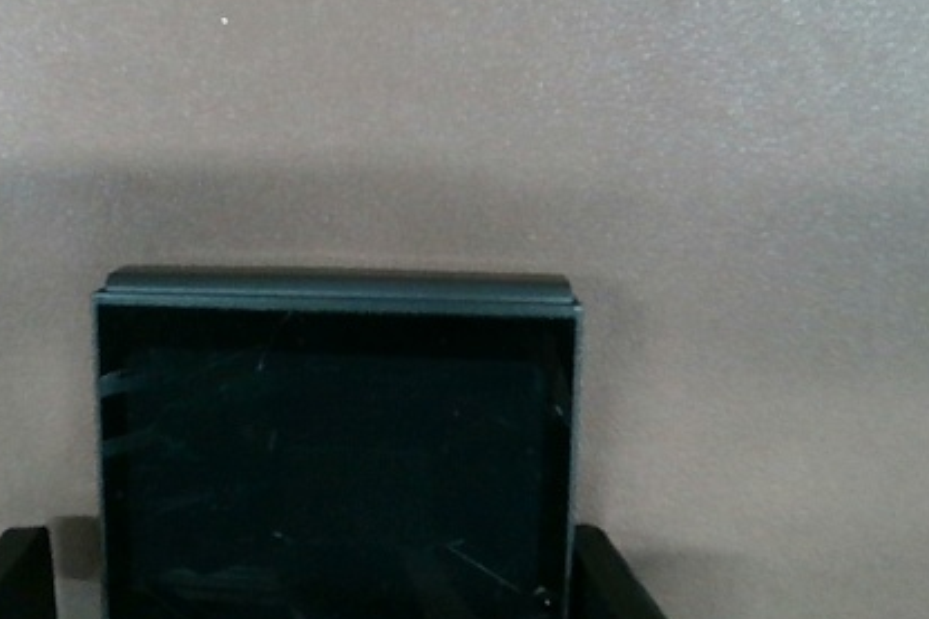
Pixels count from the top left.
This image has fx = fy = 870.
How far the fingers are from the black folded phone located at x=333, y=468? It's 4.2 centimeters.
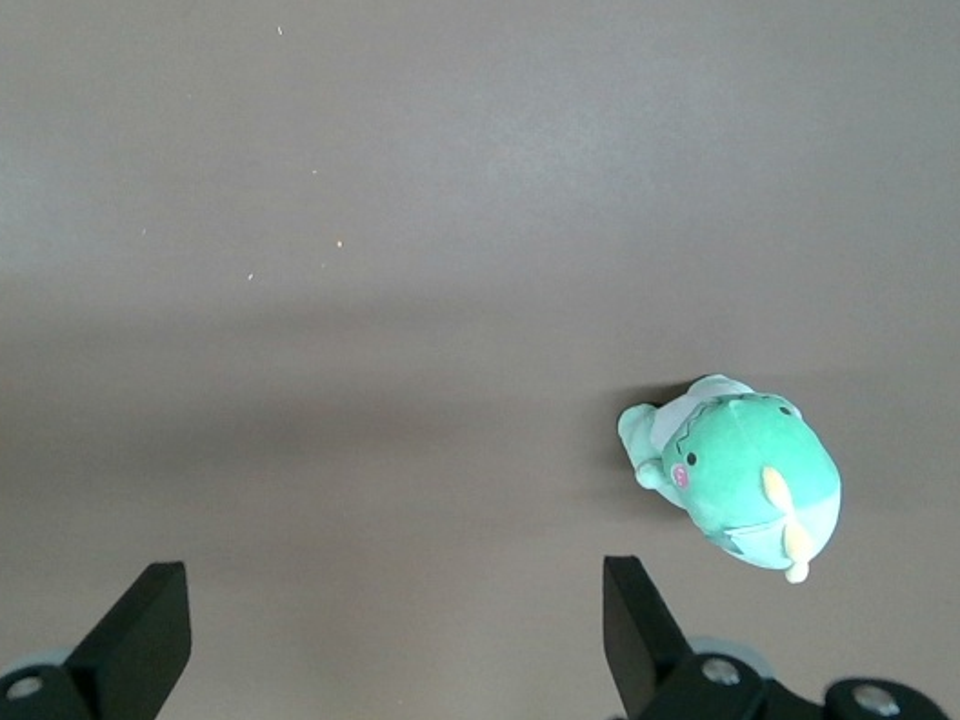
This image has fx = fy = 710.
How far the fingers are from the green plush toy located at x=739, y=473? It's 33.1 centimeters.
